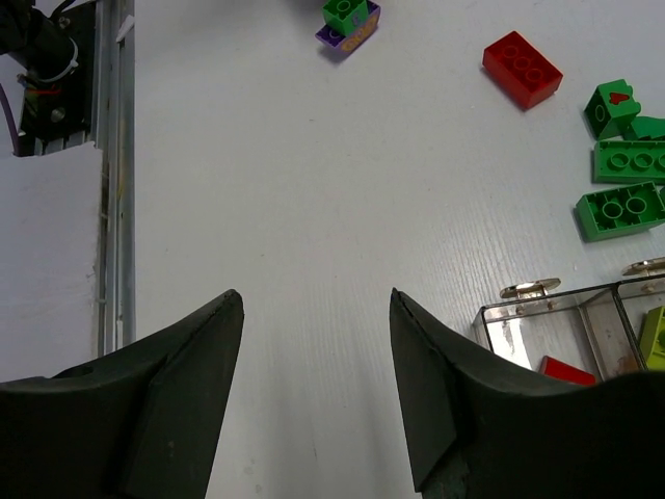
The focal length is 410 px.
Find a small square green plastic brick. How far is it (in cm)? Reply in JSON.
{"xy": [613, 108], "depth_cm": 30.7}
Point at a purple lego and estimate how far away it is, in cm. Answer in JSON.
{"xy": [340, 44], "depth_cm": 39.9}
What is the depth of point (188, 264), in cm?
38.8
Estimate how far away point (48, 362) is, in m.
0.388
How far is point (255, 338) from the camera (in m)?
0.350
